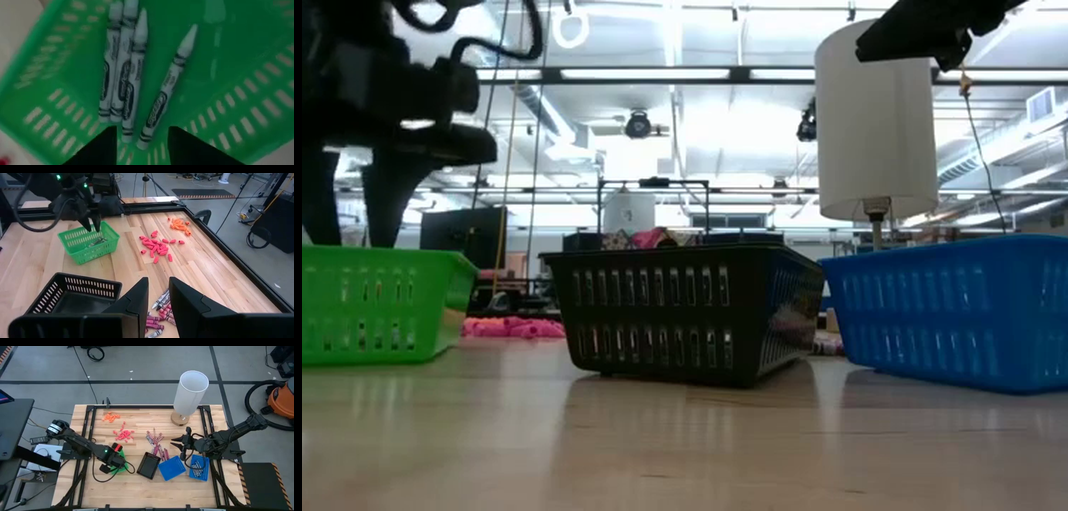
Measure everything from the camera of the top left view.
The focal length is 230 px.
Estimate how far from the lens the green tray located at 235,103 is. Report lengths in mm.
The camera is 146 millimeters from the green tray located at 235,103.
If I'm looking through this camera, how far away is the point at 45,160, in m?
Roughly 0.12 meters from the viewpoint.
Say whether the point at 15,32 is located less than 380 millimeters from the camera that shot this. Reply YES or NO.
YES
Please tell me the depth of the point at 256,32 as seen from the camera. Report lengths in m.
Roughly 0.14 meters from the viewpoint.
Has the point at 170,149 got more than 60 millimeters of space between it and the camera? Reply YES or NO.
YES
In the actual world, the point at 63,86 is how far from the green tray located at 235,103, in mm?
Around 113 millimeters, point to point.
